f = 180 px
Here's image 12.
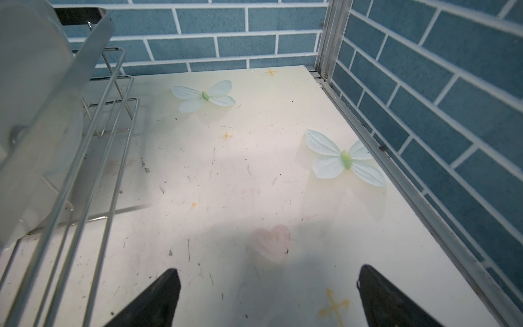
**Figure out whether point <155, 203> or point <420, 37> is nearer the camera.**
The closer one is point <155, 203>.

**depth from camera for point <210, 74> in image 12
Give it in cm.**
Approximately 35.9 cm.

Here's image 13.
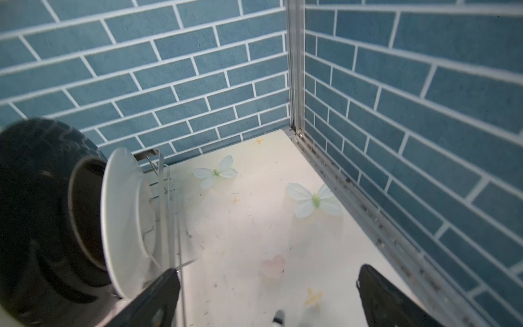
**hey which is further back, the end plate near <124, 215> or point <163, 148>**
Point <163, 148> sits farther back.

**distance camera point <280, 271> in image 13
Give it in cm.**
27.2 cm, roughly.

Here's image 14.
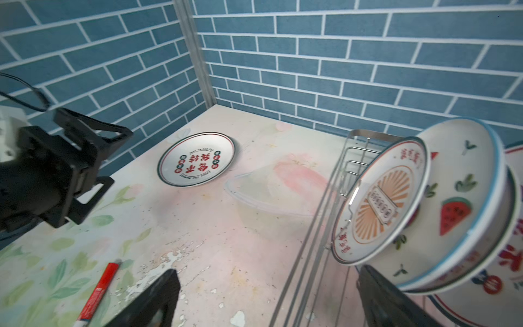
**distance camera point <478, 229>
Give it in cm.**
Looks like 13.2 cm.

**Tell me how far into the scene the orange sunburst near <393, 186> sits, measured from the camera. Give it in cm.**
Its depth is about 24.0 cm.

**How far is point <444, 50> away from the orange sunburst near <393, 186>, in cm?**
approx 28.9 cm

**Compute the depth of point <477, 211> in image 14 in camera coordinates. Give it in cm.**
Maybe 14.7 cm.

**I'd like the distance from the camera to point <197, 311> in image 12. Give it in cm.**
It's 13.4 cm away.

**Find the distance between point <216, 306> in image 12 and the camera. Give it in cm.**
About 13.7 cm from the camera.

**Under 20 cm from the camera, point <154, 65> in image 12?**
no

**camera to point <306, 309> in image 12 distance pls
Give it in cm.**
That's 13.8 cm.

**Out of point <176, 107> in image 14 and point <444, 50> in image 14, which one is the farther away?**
Point <176, 107> in image 14 is deeper.

